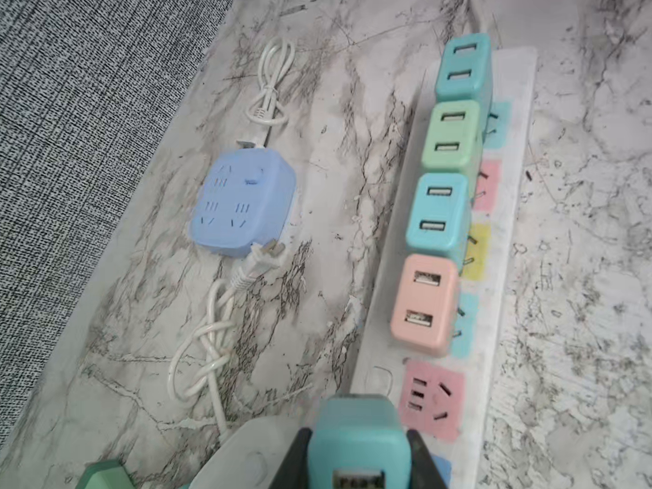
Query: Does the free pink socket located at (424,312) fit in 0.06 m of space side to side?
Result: Yes
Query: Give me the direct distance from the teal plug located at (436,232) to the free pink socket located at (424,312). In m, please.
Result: 0.036 m
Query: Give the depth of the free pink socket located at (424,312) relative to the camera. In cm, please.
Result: 13.9 cm
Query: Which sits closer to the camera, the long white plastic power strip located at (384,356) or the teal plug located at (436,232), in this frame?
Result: The teal plug
